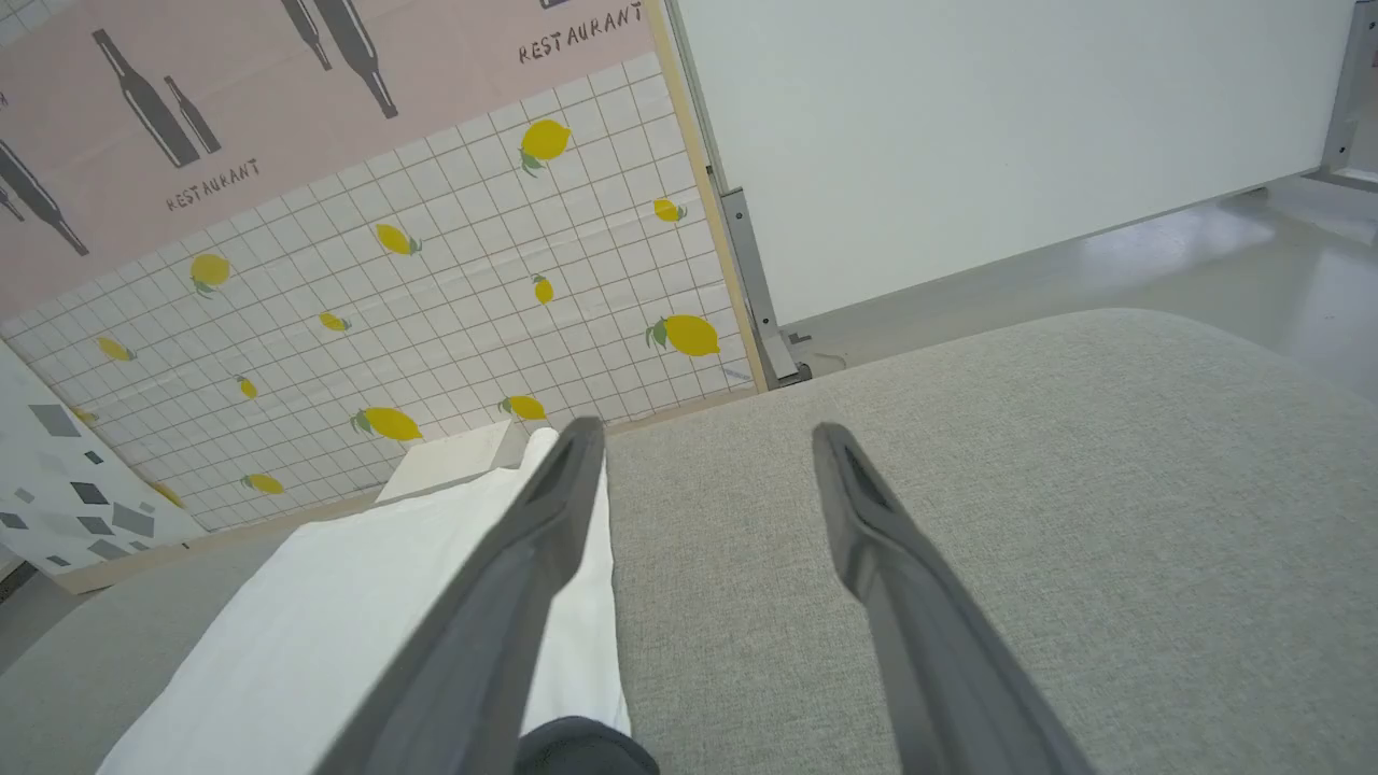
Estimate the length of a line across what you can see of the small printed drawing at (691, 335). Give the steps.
True span ≈ 12.3 cm
Edge pixels: (646, 335), (717, 335)
Apparent span = 717 - 646 = 71 px
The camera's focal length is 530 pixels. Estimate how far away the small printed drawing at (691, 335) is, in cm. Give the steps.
Depth = focal length · true span / apparent span = 530 · 12.3 / 71 = 91.8 cm
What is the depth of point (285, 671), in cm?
31.7
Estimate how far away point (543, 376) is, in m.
0.961
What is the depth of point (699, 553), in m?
0.298
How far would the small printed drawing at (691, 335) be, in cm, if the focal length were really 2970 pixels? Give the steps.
Depth = focal length · true span / apparent span = 2970 · 12.3 / 71 = 514.5 cm
